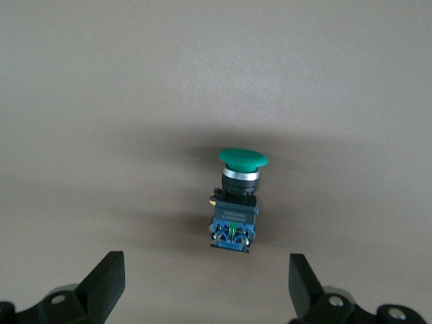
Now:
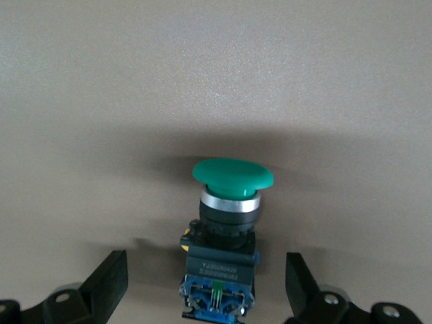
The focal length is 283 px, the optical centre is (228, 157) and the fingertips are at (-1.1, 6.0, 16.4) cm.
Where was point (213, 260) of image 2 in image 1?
[231, 209]
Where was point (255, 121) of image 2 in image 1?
[257, 125]
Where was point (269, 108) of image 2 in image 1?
[266, 117]
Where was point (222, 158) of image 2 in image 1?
[235, 148]
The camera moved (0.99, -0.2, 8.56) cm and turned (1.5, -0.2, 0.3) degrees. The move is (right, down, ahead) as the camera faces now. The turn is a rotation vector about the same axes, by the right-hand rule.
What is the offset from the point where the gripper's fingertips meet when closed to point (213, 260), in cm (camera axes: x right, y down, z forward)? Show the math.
Match in image 1: (231, 209)
Lens distortion: small
Corrected for the turn = (231, 209) rotated by (-1.5, 0.2, -0.3) degrees = (232, 217)
Parallax in y = 217 - 260 = -43 px
Pixels from centre = 217 - 157 = 60 px
Depth = (focal length * move down - pixels from centre * move ahead) / parallax = (283 * (-0.2) - 60 * 8.56) / (-43) = (-56.6 - 513.6) / (-43) = -570.2 / (-43) = 13.3 cm
Right of the camera = (x - centre x) * depth / focal length = (213 - 228) * 13.3 / 283 = -0.7 cm
Down from the camera = (y - centre y) * depth / focal length = (260 - 157) * 13.3 / 283 = 4.8 cm
Offset = (right, down, depth) - fingertips = (-0.7, 4.8, 13.3) - (-1.1, 6.0, 16.4) = (0.4, -1.2, -3.1) cm
Would closing now pinch that exact spot? maybe
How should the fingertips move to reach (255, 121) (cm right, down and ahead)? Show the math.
Match in image 1: (257, 125)
Lens distortion: small
Corrected for the turn = (257, 125) rotated by (-1.5, 0.2, -0.3) degrees = (258, 132)
Parallax in y = 132 - 121 = 11 px
Pixels from centre = 132 - 157 = -25 px
Depth = (focal length * move down - pixels from centre * move ahead) / parallax = (283 * (-0.2) - (-25) * 8.56) / 11 = (-56.6 - (-214)) / 11 = 157.4 / 11 = 14.3 cm
Right of the camera = (x - centre x) * depth / focal length = (255 - 228) * 14.3 / 283 = 1.4 cm
Down from the camera = (y - centre y) * depth / focal length = (121 - 157) * 14.3 / 283 = -1.8 cm
Offset = (right, down, depth) - fingertips = (1.4, -1.8, 14.3) - (-1.1, 6.0, 16.4) = (2.5, -7.8, -2.1) cm
Would closing now pinch that exact spot? no
